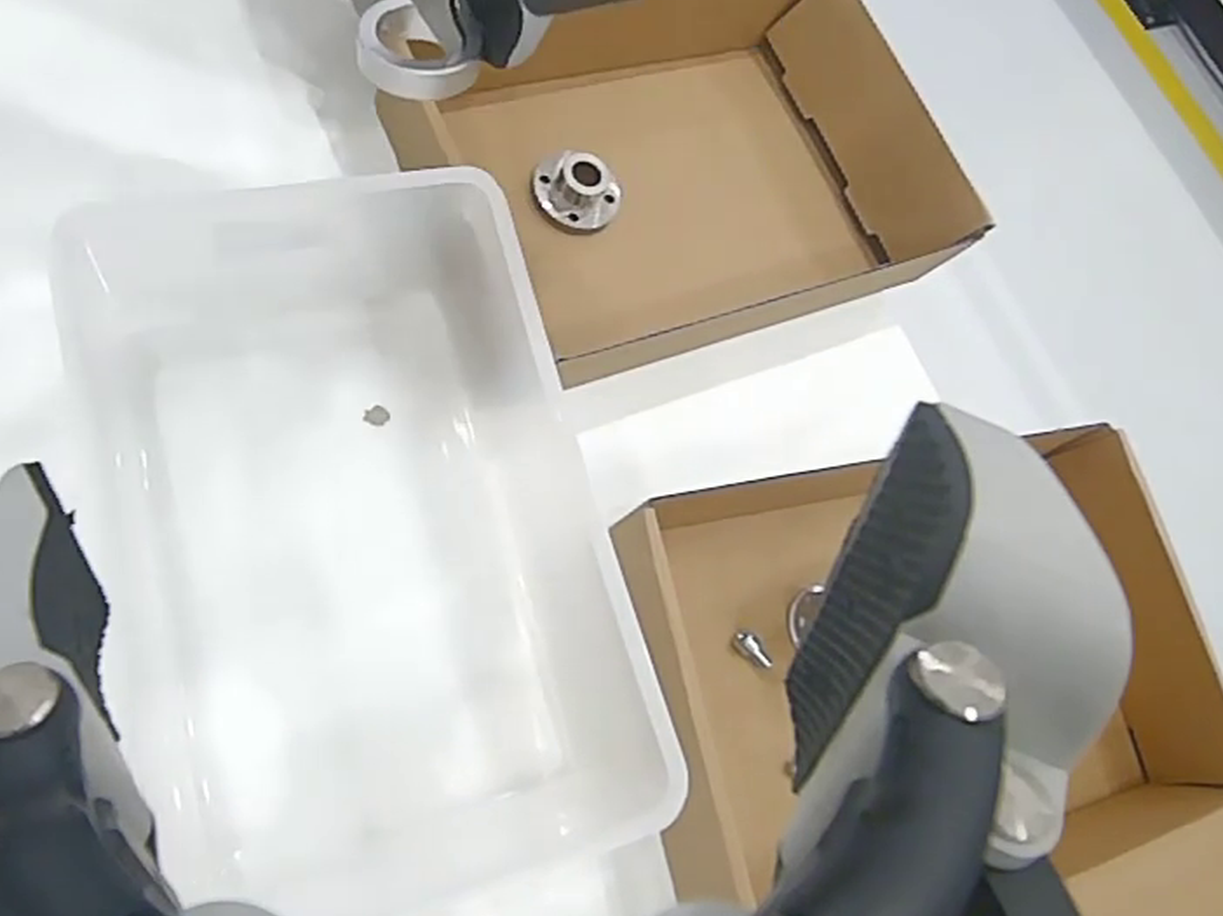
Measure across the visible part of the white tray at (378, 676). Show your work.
Actual size ≈ 31.2 cm
Opposite edges: (225, 192), (448, 894)
Size in the image = √((448 - 225)² + (894 - 192)²) = 737 px
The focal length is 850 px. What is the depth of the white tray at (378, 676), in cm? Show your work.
Distance = focal length · actual size / size in the image = 850 · 31.2 / 737 = 36.0 cm
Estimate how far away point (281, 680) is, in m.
0.382
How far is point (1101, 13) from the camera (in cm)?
174.5
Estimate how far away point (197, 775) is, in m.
0.361
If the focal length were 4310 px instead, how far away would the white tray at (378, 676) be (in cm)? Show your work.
Distance = focal length · actual size / size in the image = 4310 · 31.2 / 737 = 182.5 cm
